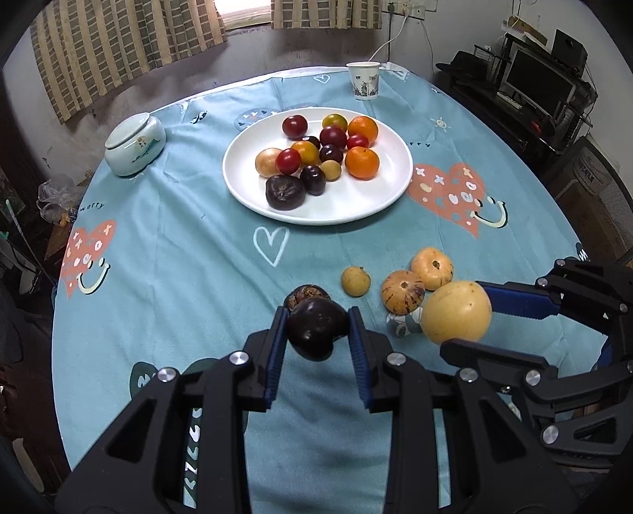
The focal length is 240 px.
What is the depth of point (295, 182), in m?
0.272
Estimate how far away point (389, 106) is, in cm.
42.5
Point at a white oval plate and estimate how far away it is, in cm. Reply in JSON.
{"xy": [348, 199], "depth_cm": 29.0}
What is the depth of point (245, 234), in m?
0.270
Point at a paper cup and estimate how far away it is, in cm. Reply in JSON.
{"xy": [363, 74], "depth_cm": 39.2}
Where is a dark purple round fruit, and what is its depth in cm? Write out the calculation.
Location: (313, 177)
Edge pixels: (307, 166), (320, 194)
Apparent span = √((320 - 307)² + (194 - 166)²) = 31 px
Actual span ≈ 3.7 cm
Depth = focal length · actual span / apparent span = 240 · 3.7 / 31 = 28.6 cm
